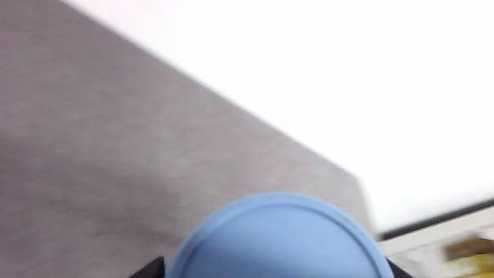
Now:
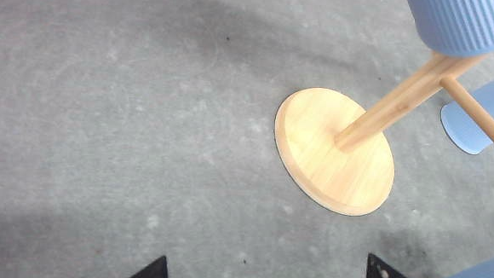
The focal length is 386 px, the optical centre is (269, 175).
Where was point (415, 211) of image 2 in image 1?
out of view
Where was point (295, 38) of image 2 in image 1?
[168, 223]
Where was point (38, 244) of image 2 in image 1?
out of view
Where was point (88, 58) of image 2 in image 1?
out of view
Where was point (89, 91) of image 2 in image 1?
out of view
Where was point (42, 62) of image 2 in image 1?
out of view
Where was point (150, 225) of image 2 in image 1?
out of view
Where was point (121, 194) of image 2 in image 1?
out of view
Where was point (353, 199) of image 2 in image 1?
out of view
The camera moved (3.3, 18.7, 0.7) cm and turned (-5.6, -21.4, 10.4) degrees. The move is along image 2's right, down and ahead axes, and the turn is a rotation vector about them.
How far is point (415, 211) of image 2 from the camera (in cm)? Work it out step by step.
Same point in image 1: out of view, so can't triangulate
Depth by eye ≈ 45.0 cm
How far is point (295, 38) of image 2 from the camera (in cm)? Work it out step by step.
Same point in image 1: (168, 223)
Lens distortion: small
With the camera's turn undone = (168, 223) rotated by (5.6, 21.4, -10.4) degrees = (321, 188)
Shift in y = 188 − 38 = 150 px
Pixels from centre = 188 − 175 = 13 px
Depth = (focal length × move down − pixels from centre × move ahead) ÷ shift = (386 × 18.7 − 13 × 0.7) ÷ 150 = (7218.2 − 9.1) ÷ 150 = 7209.1 ÷ 150 = 48.1 cm
